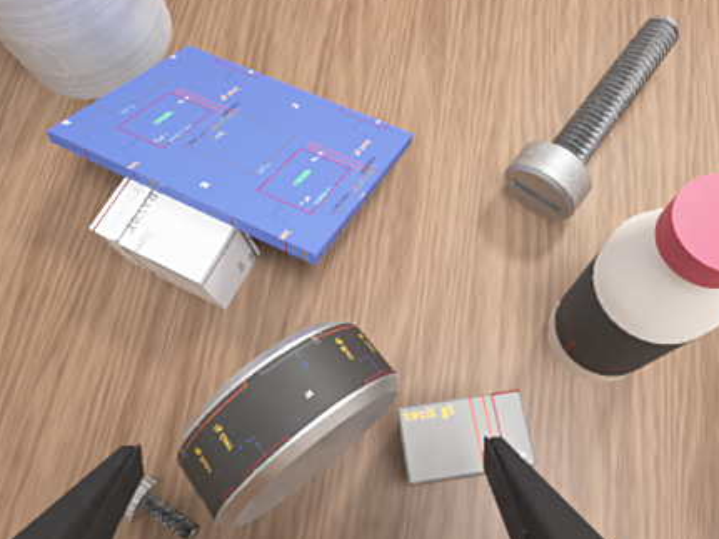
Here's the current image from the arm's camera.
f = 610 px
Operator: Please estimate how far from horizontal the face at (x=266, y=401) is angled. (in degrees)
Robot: 1
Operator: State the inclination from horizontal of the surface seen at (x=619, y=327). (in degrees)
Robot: 90
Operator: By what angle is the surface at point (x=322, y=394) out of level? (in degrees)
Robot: 21
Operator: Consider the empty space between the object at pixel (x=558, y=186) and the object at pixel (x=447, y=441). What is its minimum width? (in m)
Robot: 0.09
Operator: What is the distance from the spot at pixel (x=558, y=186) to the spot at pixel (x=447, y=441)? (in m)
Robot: 0.13
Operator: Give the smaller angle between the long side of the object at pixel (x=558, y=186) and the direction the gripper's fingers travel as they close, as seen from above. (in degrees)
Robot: 50
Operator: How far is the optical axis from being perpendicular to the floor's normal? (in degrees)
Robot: 70
